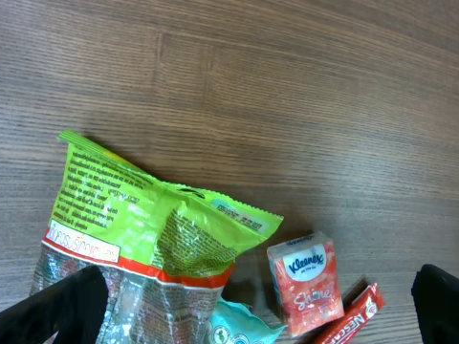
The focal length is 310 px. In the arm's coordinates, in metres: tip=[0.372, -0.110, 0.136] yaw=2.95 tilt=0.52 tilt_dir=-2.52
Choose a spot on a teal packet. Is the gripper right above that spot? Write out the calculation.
Teal packet: pixel (236, 328)
Spot straight below the gripper: (196, 210)
Offset right in the image ≈ 0.031 m
Offset up in the image ≈ -0.095 m
Image right, in the arm's axes = (cos(yaw), sin(yaw)) = (cos(2.95), sin(2.95)) = (-0.982, 0.190)
Image up, in the arm's axes = (-sin(yaw), cos(yaw)) = (-0.190, -0.982)
Move = offset right × image right + offset up × image up = 0.031 × (-0.982, 0.190) + (-0.095) × (-0.190, -0.982) = (-0.012, 0.099) m
New position = tip + move = (0.372, -0.110) + (-0.012, 0.099) = (0.360, -0.011) m
Length of the move = √((-0.012)² + 0.099²) = 0.100 m
Lined up (within 0.02 m)? 0.100 ≥ 0.02, so no
